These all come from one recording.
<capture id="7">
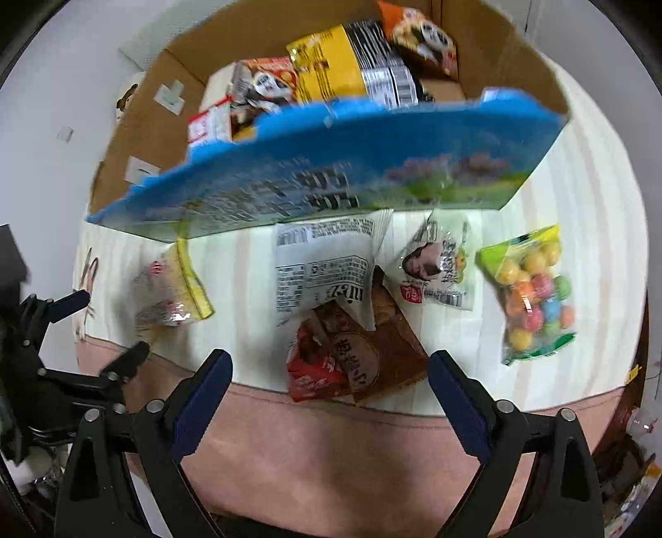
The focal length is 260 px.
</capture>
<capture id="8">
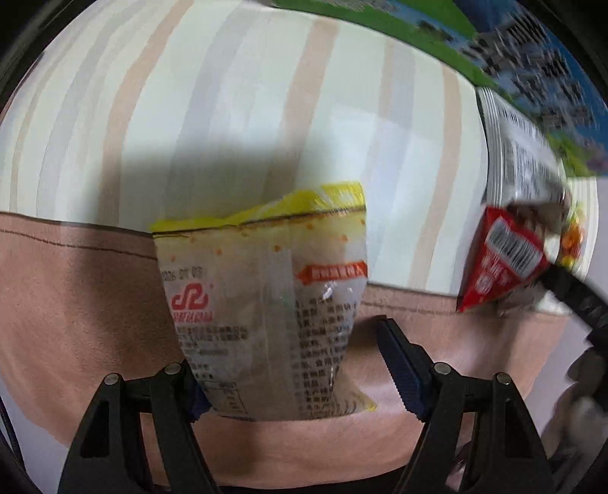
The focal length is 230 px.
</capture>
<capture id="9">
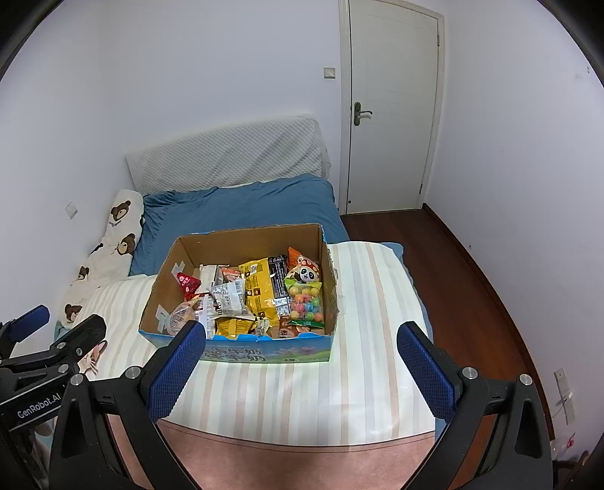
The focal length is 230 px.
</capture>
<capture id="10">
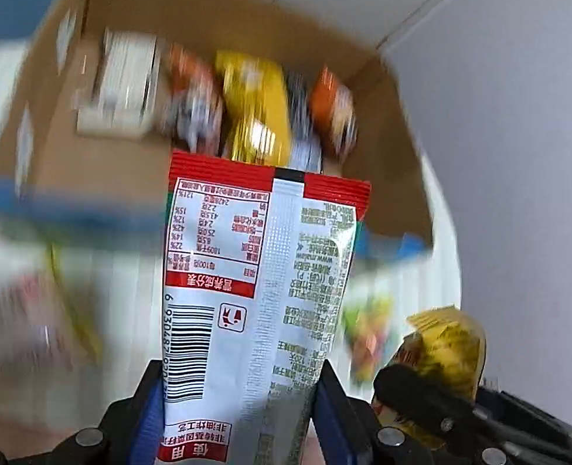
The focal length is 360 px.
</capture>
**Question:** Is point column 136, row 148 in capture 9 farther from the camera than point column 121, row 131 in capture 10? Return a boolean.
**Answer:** True

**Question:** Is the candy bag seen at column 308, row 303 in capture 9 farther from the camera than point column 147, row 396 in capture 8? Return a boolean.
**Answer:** True

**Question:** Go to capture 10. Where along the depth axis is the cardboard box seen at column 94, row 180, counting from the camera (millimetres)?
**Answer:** 238

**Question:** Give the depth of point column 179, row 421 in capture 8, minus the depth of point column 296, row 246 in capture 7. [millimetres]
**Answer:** -167

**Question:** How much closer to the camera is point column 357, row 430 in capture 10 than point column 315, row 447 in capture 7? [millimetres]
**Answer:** 133

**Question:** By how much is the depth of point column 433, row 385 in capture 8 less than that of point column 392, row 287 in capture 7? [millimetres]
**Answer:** 125

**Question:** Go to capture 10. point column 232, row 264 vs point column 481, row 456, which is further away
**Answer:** point column 232, row 264

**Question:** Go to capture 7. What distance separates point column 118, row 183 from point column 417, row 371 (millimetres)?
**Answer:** 350

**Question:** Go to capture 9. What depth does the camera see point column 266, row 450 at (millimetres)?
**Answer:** 299

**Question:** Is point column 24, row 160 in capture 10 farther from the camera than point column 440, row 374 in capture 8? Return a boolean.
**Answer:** True

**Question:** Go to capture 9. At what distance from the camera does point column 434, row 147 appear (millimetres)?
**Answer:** 1932

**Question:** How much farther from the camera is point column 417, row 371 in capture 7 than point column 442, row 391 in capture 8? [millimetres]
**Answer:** 124

